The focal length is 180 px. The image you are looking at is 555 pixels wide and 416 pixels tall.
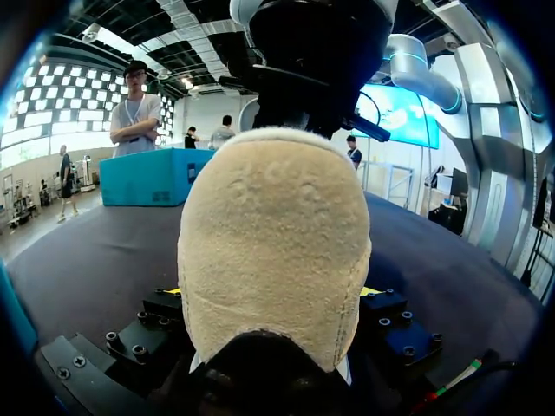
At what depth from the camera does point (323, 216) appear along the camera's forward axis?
1.95 inches

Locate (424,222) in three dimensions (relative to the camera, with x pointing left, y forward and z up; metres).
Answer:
(-0.370, 0.346, -0.025)

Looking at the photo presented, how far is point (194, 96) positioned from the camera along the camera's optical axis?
208.97 inches

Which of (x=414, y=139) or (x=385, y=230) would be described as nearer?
(x=385, y=230)

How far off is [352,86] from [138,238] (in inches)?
12.47

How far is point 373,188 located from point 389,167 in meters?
0.772

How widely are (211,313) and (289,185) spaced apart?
0.145 feet

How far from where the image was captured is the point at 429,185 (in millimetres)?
2149

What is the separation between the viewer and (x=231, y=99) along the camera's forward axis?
5290 mm

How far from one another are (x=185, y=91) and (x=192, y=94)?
1.227ft

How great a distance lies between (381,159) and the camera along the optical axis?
9.933 feet

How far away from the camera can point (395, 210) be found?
446 mm

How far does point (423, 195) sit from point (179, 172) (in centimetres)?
330.0

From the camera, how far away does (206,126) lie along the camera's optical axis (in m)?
5.564

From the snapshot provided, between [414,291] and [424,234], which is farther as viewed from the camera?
[424,234]

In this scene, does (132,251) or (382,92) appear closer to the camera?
(132,251)

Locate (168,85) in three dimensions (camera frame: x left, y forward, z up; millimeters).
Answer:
(3868, 4578, 4578)

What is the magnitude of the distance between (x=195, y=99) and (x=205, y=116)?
0.942m

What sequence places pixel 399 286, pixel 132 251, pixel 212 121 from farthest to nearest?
pixel 212 121 → pixel 132 251 → pixel 399 286

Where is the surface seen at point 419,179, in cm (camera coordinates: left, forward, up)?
(-253.8, 248.6, 57.4)

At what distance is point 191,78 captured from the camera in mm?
4572

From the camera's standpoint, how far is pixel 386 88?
1376 mm

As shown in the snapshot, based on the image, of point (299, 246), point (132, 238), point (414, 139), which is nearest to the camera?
point (299, 246)
